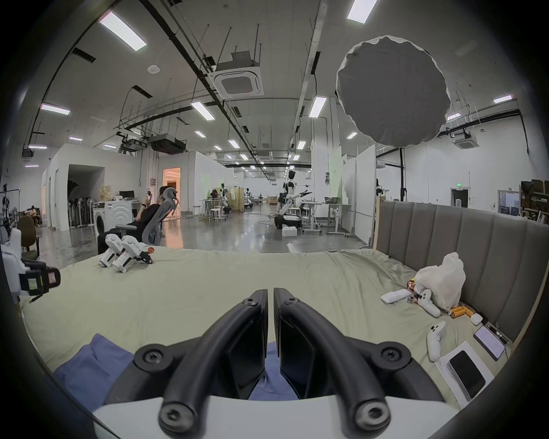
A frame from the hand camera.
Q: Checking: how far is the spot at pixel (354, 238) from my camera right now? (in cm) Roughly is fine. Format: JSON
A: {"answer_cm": 327}
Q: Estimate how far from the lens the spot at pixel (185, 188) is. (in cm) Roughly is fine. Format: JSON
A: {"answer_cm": 627}
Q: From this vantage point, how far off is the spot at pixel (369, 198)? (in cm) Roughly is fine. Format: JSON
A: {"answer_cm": 255}
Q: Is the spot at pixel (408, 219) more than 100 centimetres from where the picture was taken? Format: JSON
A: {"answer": false}
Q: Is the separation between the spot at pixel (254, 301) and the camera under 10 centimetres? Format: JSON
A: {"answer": true}
